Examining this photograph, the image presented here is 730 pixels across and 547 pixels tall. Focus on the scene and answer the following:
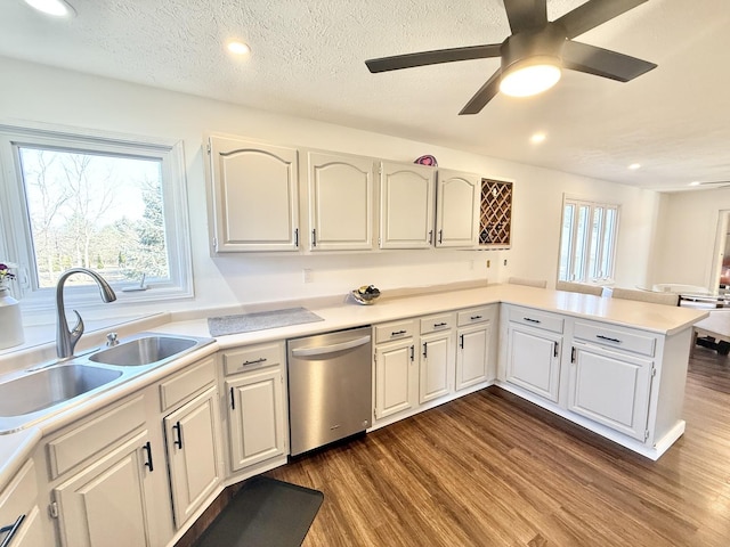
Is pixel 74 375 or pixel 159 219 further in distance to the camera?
pixel 159 219

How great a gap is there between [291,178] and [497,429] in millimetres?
2409

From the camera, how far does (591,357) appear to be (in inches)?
86.2

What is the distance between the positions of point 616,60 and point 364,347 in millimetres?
1900

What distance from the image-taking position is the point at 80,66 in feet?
5.44

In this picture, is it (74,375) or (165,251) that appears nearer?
(74,375)

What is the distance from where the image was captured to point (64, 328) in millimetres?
1387

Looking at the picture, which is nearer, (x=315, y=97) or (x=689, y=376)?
(x=315, y=97)

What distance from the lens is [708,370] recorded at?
3.25 m

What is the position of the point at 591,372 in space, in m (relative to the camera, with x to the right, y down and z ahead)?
(1.68, 0.73, 2.20)

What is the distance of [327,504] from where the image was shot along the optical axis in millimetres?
1642

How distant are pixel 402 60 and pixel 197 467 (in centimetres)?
213

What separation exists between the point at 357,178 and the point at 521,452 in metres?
2.26

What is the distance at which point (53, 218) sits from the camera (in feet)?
5.73

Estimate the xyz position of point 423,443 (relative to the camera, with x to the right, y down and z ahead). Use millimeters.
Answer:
(422, 1224, 2127)

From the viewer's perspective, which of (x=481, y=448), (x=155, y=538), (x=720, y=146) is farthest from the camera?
(x=720, y=146)

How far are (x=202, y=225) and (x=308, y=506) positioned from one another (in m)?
1.88

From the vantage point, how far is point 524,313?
2.64 m

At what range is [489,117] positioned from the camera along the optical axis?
2340mm

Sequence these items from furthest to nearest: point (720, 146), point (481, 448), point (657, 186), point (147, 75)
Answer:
point (657, 186) → point (720, 146) → point (481, 448) → point (147, 75)

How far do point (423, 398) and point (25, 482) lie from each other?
2.20m

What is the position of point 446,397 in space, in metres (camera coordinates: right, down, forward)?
(0.72, 1.09, 2.62)

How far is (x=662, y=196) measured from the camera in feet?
19.3
